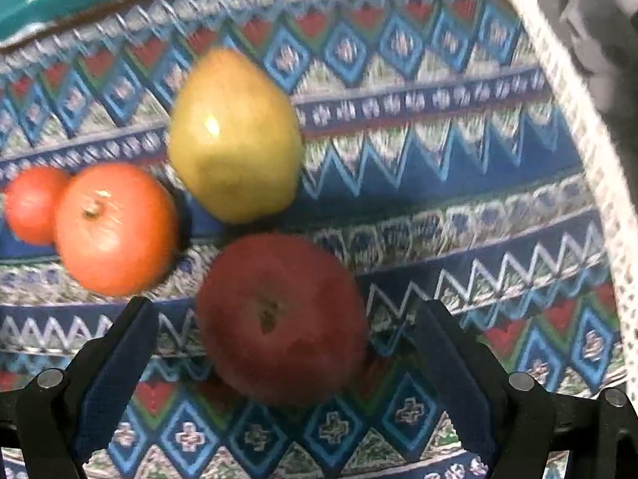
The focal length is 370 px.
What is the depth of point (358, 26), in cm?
21.5
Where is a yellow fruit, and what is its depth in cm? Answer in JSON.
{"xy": [236, 138], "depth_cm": 14.7}
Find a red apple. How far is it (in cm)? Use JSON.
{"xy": [283, 326], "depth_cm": 12.1}
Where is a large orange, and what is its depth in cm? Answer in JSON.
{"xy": [115, 233], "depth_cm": 14.4}
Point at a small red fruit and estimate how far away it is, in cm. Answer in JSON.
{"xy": [31, 198], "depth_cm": 16.1}
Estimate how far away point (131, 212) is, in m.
0.148
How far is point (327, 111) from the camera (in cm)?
20.9
